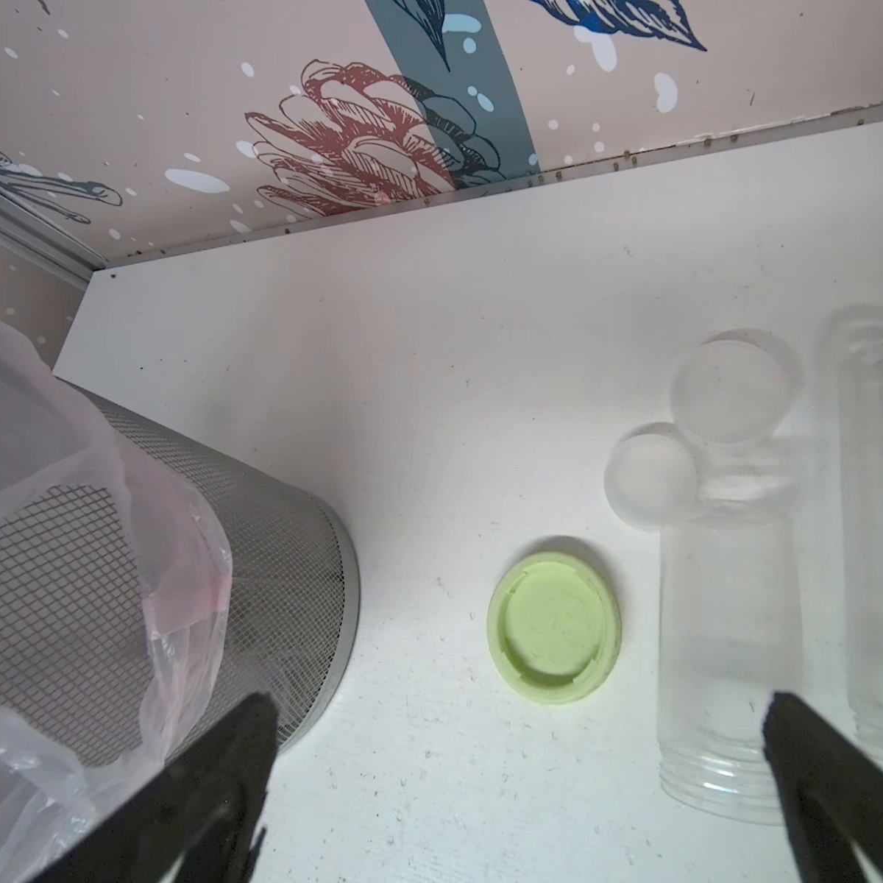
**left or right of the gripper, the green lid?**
right

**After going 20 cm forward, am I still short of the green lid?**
no

